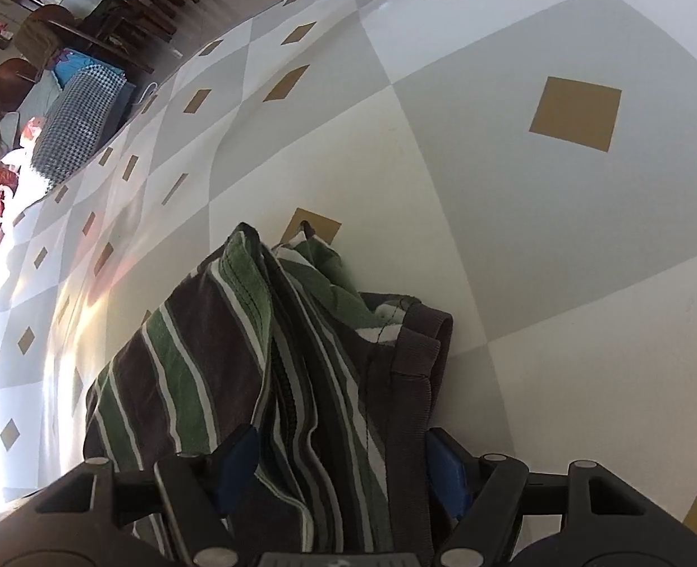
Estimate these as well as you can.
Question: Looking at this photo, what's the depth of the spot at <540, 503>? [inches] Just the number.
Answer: 3.1

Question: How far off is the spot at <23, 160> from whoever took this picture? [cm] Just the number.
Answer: 143.4

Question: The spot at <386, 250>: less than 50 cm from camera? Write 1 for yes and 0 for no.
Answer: 1

